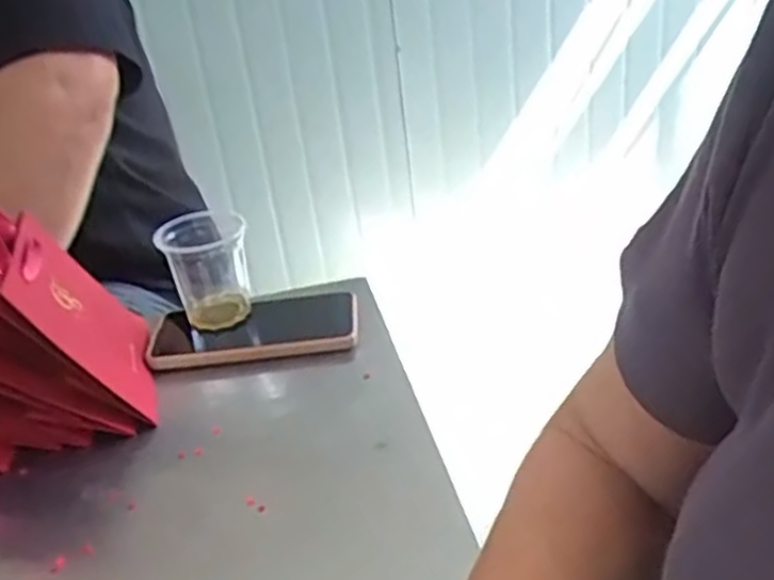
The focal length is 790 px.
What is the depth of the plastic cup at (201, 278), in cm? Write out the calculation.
Edge pixels: (201, 211), (201, 330)
Actual size ~ 9.9 cm
Size in the image = 330 - 211 = 119 px
Distance = focal length * actual size / size in the image = 790 * 9.9 / 119 = 65.7 cm
